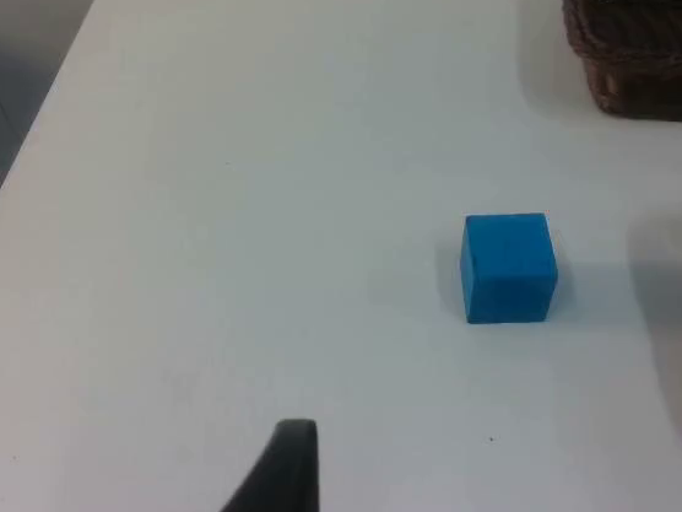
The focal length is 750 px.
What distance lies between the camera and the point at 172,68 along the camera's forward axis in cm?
66.5

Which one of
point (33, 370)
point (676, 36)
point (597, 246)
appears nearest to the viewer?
point (33, 370)

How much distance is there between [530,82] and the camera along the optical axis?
62.9cm

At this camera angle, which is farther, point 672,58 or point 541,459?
point 672,58

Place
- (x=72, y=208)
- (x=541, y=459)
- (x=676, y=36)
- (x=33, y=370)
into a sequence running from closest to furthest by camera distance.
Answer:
1. (x=541, y=459)
2. (x=33, y=370)
3. (x=72, y=208)
4. (x=676, y=36)

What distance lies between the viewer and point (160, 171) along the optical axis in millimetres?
579

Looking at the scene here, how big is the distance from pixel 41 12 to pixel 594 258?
632 millimetres

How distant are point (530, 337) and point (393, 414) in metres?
0.101

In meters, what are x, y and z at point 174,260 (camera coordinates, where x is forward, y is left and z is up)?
(0.520, 0.115, -0.003)

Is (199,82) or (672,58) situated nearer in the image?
(672,58)

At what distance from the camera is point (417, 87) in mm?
632

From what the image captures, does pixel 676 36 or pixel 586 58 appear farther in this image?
pixel 676 36

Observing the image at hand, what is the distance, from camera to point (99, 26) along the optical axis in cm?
71.2

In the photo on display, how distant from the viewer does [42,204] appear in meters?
0.560

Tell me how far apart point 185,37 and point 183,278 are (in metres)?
0.286

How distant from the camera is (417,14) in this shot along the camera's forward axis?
0.703 meters

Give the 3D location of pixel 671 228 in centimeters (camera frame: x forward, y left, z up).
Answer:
(52.0, -22.6, 1.8)

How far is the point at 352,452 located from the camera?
423 mm

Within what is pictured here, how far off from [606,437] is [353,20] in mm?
445

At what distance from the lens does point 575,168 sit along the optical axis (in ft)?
1.843

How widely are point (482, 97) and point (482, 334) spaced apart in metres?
0.235

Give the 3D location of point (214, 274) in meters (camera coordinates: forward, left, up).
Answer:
(0.511, 0.086, -0.013)

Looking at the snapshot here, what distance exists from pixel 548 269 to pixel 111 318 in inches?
10.91
